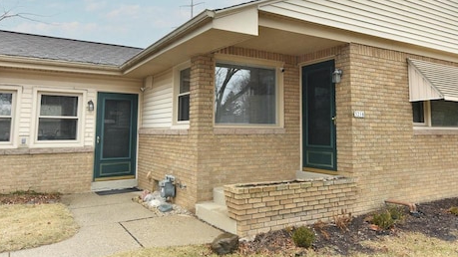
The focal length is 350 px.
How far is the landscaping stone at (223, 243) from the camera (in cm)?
439.1
